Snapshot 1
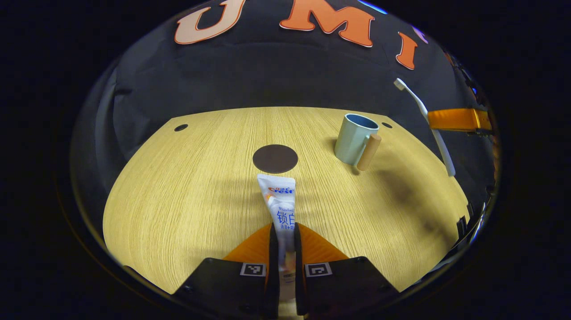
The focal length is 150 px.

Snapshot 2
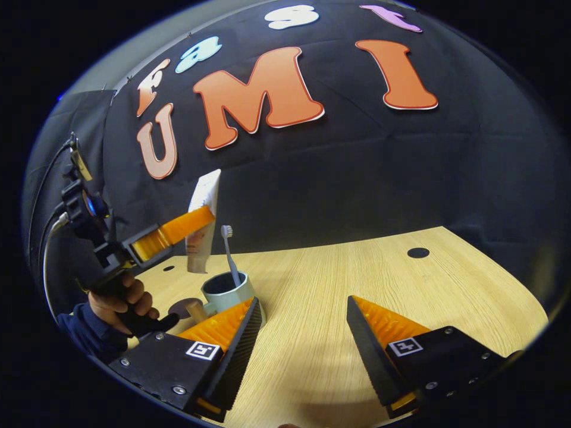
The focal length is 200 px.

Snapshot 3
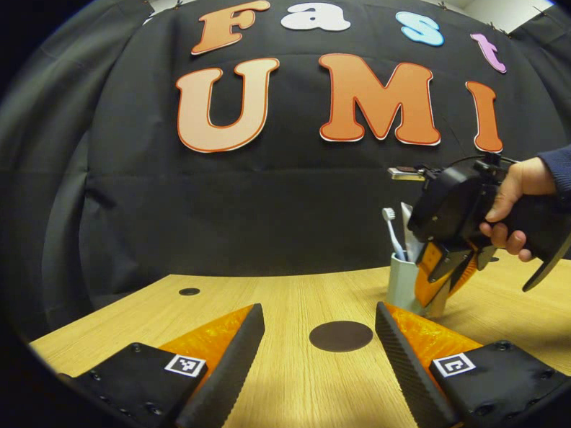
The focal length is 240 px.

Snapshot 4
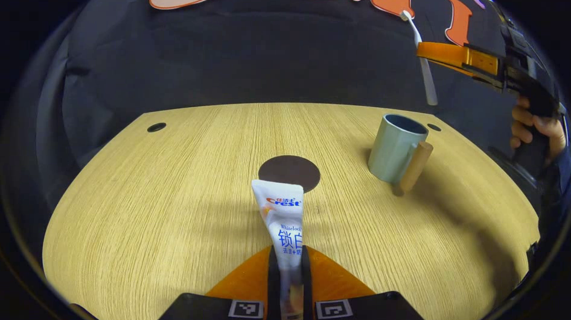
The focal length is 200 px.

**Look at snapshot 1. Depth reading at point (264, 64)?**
41.4 cm

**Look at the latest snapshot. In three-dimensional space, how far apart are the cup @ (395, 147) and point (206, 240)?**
29.5 cm

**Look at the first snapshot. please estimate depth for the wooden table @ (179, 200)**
19.8 cm

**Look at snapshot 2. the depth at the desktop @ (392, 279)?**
28.3 cm

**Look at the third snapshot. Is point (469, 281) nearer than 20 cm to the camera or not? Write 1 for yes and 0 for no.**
0

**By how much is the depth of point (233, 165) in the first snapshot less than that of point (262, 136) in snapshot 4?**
14.0 cm

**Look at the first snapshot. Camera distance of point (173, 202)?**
19.3 cm

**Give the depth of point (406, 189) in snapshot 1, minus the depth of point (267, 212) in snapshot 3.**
-40.2 cm

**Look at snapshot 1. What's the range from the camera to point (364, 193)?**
23.2 cm

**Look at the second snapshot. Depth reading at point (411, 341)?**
5.5 cm

